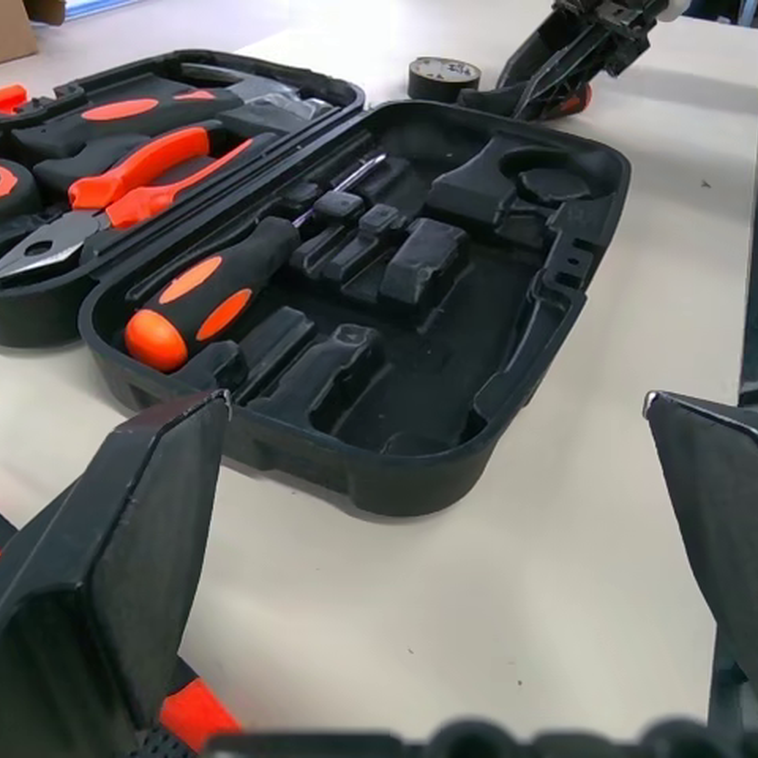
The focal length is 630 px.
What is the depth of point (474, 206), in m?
0.27
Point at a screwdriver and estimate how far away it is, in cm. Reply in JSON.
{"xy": [202, 300], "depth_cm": 20.7}
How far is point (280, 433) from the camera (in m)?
0.16
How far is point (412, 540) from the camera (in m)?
0.17
